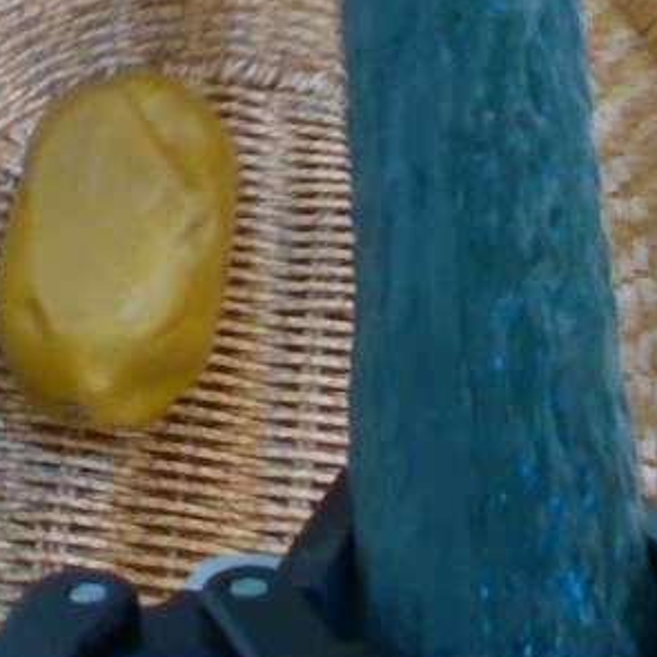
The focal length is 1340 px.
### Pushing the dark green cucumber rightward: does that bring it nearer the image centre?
No

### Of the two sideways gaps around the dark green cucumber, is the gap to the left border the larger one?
Yes

